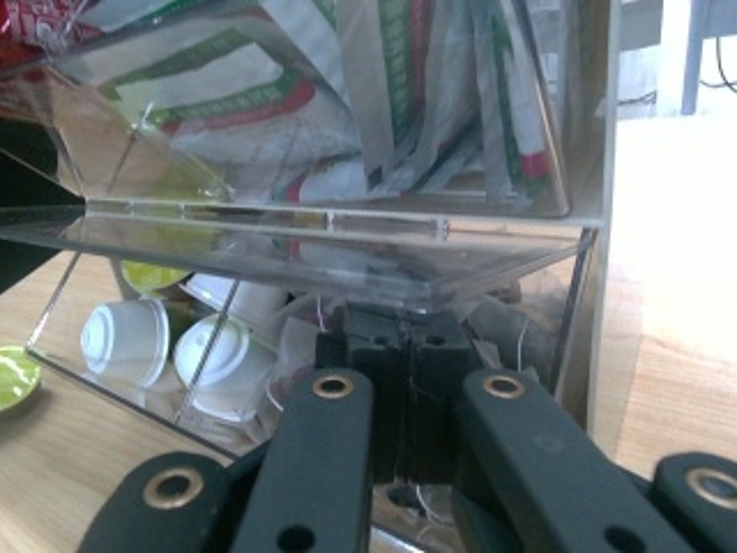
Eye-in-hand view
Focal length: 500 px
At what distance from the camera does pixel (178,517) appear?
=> 5.1 centimetres
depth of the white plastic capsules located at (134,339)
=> 25.5 centimetres
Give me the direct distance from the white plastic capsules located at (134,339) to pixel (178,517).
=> 22.9 centimetres
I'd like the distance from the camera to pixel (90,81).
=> 14.2 centimetres
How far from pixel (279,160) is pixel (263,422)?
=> 9.7 centimetres
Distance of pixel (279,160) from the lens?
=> 16.6 centimetres
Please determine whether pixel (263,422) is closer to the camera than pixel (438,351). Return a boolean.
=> false
